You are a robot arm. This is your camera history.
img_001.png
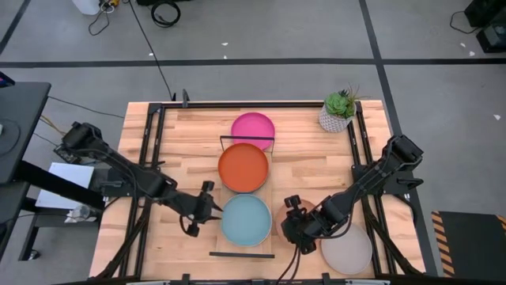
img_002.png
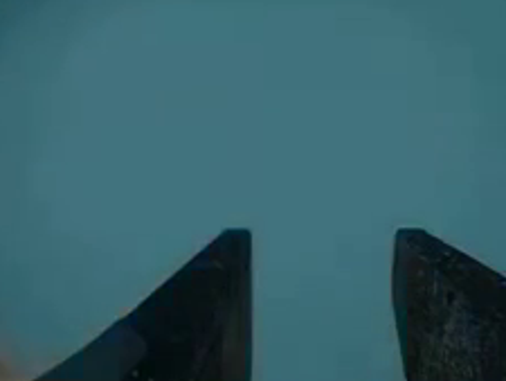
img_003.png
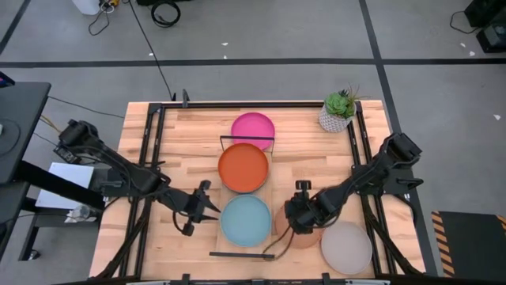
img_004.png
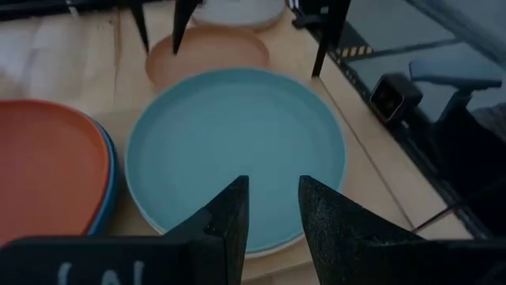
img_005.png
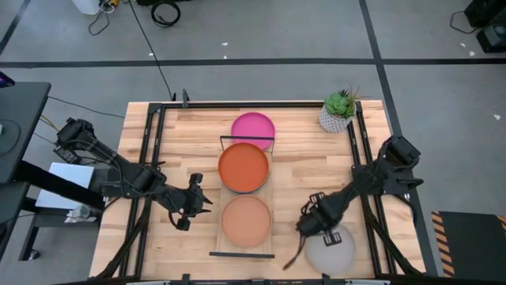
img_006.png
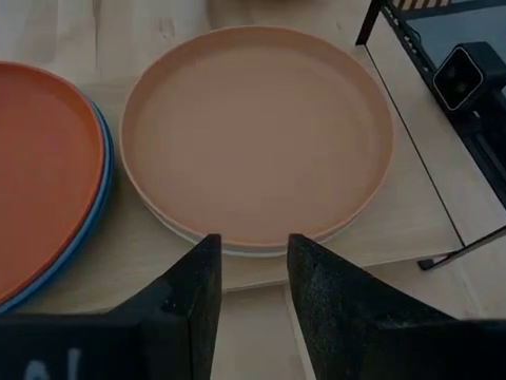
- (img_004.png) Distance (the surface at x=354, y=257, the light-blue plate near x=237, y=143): 20.7 centimeters.
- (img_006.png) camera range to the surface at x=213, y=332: 8.8 centimeters.
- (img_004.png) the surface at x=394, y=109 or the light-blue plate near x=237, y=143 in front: The light-blue plate near x=237, y=143.
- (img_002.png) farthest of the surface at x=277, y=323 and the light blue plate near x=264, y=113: The light blue plate near x=264, y=113.
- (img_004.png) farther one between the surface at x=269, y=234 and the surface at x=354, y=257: The surface at x=269, y=234.
